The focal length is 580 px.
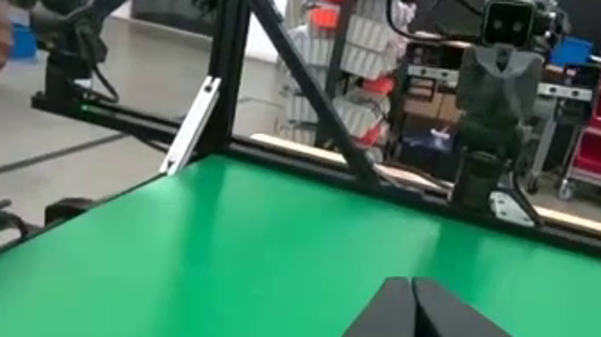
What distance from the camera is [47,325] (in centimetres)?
38.0

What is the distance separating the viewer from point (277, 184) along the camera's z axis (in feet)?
2.424

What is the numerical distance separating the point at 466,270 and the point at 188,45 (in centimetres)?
503.7

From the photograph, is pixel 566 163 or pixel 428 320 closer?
pixel 428 320

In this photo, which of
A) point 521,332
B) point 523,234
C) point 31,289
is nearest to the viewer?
point 31,289

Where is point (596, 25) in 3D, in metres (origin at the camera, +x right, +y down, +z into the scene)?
(1.979, -0.953, 3.761)

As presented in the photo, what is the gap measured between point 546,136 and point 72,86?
357.8 centimetres

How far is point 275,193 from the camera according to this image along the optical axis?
0.707m

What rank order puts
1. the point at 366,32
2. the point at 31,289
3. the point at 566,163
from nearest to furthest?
the point at 31,289
the point at 366,32
the point at 566,163

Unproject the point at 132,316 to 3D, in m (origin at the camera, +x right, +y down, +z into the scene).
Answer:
(-0.114, 0.102, 0.405)

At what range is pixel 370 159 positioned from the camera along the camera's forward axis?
777 millimetres

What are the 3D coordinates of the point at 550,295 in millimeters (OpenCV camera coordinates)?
(256, 129, 567)

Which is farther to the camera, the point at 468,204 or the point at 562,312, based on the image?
the point at 468,204

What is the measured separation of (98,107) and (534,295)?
64.0cm

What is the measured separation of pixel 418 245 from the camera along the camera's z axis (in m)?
0.631

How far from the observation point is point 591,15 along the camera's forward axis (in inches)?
148.93

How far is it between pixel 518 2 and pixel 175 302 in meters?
0.399

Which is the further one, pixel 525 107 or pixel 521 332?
pixel 525 107

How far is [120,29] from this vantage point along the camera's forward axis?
18.632ft

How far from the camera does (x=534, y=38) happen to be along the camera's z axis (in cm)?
54.6

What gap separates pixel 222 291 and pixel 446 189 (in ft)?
1.396

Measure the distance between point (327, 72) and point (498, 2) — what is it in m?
2.225

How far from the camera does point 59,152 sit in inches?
124.78
